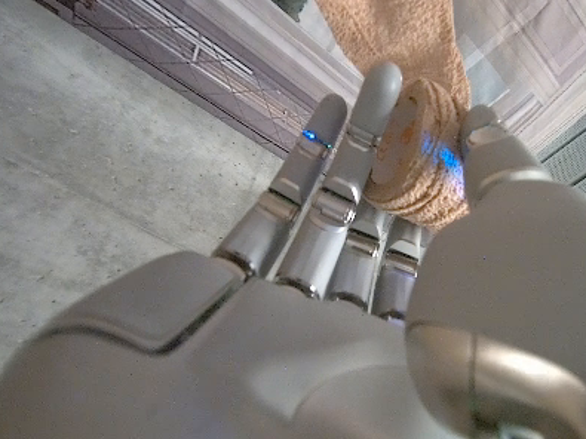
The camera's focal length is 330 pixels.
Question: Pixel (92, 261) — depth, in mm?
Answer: 476 mm

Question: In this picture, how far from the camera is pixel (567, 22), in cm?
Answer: 38.9 cm

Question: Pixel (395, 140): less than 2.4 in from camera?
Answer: no

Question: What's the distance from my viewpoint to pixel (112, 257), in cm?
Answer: 49.2 cm

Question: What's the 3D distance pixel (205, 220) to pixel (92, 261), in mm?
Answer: 179 mm

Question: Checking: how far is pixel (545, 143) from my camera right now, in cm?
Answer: 51.6 cm

